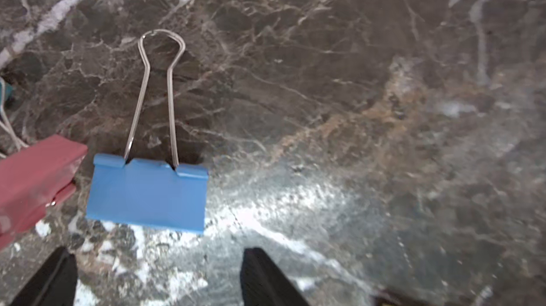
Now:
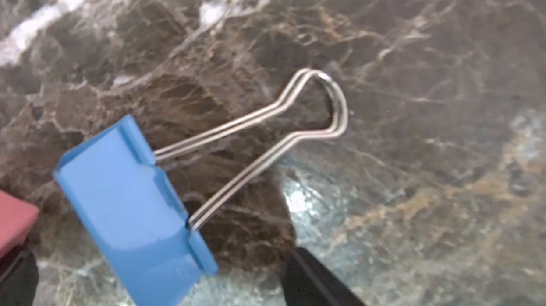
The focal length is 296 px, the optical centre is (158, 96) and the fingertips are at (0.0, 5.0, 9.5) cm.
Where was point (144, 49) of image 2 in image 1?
[142, 19]
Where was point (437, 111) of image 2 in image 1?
[339, 60]
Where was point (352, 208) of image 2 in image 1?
[286, 129]
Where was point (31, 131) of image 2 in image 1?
[64, 77]
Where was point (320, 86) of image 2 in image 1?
[260, 43]
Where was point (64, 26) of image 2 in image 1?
[88, 3]
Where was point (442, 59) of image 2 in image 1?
[340, 24]
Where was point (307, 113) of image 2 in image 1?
[252, 61]
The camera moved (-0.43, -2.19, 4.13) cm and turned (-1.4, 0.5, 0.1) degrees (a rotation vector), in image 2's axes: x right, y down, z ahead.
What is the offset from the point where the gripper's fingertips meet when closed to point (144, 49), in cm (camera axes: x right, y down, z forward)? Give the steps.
In image 1: (142, 19)
Lens distortion: small, but non-square pixels can throw off triangulation
Depth ≈ 8.7 cm
Right of the camera = (x - centre x) · depth / focal length = (144 - 158) · 8.7 / 296 = -0.4 cm
Down from the camera = (y - centre y) · depth / focal length = (49 - 96) · 8.7 / 296 = -1.4 cm
Offset = (right, down, depth) - fingertips = (-0.4, -1.4, 8.7) - (0.0, 5.0, 9.5) = (-0.4, -6.4, -0.8) cm
If I closed now, would that point be between the fingertips? no
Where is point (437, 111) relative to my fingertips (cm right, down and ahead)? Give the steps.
In image 1: (339, 60)
Lens distortion: small
Corrected for the turn = (339, 60) rotated by (1.4, -0.5, -0.1) degrees = (336, 53)
Parallax in x = 336 - 437 = -101 px
Pixels from centre = 336 - 158 = 178 px
Depth = (focal length · move right - pixels from centre · move ahead) / parallax = (296 · (-0.43) - 178 · 4.13) / (-101) = (-127.28 - 735.14) / (-101) = -862.42 / (-101) = 8.5 cm
Right of the camera = (x - centre x) · depth / focal length = (437 - 158) · 8.5 / 296 = 8.0 cm
Down from the camera = (y - centre y) · depth / focal length = (111 - 96) · 8.5 / 296 = 0.4 cm
Offset = (right, down, depth) - fingertips = (8.0, 0.4, 8.5) - (0.0, 5.0, 9.5) = (8.0, -4.6, -1.0) cm
If I closed now, would that point be between the fingertips? no
